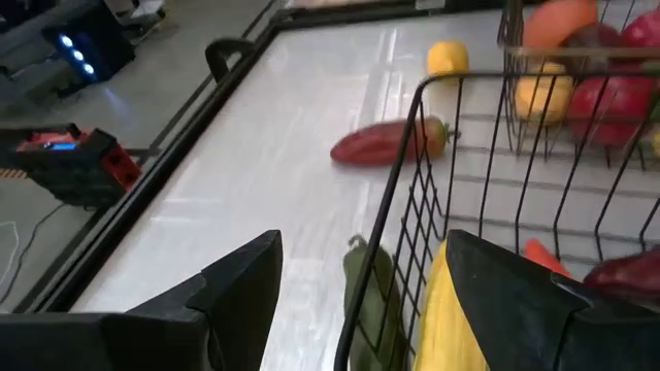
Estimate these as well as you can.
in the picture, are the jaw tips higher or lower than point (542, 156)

Lower

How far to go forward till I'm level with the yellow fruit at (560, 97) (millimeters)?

244

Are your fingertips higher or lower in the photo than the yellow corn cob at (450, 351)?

Higher

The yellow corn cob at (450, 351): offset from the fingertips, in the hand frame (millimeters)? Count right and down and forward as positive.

58, 100, 53

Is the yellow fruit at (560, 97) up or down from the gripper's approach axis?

up

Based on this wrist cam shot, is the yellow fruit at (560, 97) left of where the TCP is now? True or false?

False

